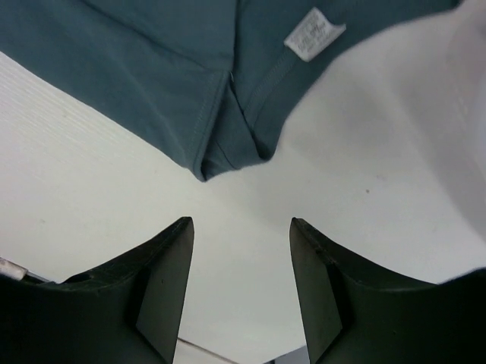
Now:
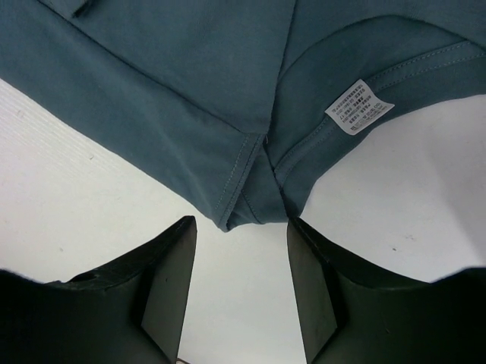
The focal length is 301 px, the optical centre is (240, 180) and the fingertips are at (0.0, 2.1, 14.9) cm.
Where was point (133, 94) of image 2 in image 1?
[98, 38]
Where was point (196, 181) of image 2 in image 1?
[167, 125]
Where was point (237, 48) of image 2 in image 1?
out of view
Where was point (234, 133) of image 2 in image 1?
[199, 70]
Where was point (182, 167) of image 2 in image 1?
[154, 113]
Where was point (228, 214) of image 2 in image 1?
[202, 155]
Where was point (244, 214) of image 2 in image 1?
[218, 160]
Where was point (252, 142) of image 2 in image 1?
[217, 79]
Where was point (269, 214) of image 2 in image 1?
[242, 158]
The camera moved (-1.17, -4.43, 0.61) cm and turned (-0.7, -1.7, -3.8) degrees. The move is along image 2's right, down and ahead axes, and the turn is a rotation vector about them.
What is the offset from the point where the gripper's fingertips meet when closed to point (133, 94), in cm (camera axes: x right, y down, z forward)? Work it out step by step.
In image 1: (98, 38)
Lens distortion: small
Without the rotation = (98, 38) rotated by (0.7, 1.7, 3.8) degrees = (118, 27)
Shift in y = 27 - 94 = -67 px
Pixels from centre = 27 - 180 = -153 px
Depth = (focal length · move down - pixels from centre · move ahead) / shift = (301 · (-4.43) - (-153) · 0.61) / (-67) = (-1333.43 - (-93.33)) / (-67) = -1240.1 / (-67) = 18.5 cm
Right of the camera = (x - centre x) · depth / focal length = (133 - 240) · 18.5 / 301 = -6.6 cm
Down from the camera = (y - centre y) · depth / focal length = (94 - 180) · 18.5 / 301 = -5.3 cm
Offset = (right, down, depth) - fingertips = (-6.6, -5.3, 18.5) - (0.0, 2.1, 14.9) = (-6.6, -7.4, 3.6) cm
If I closed now, would that point be between the fingertips? no
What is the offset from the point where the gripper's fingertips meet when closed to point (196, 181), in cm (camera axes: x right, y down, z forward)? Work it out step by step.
In image 1: (167, 125)
Lens distortion: small
Without the rotation = (167, 125) rotated by (0.7, 1.7, 3.8) degrees = (180, 117)
Shift in y = 117 - 181 = -64 px
Pixels from centre = 117 - 180 = -63 px
Depth = (focal length · move down - pixels from centre · move ahead) / shift = (301 · (-4.43) - (-63) · 0.61) / (-64) = (-1333.43 - (-38.43)) / (-64) = -1295 / (-64) = 20.2 cm
Right of the camera = (x - centre x) · depth / focal length = (196 - 240) · 20.2 / 301 = -3.0 cm
Down from the camera = (y - centre y) · depth / focal length = (181 - 180) · 20.2 / 301 = 0.1 cm
Offset = (right, down, depth) - fingertips = (-3.0, 0.1, 20.2) - (0.0, 2.1, 14.9) = (-3.0, -2.0, 5.3) cm
If I closed now, would that point be between the fingertips? no
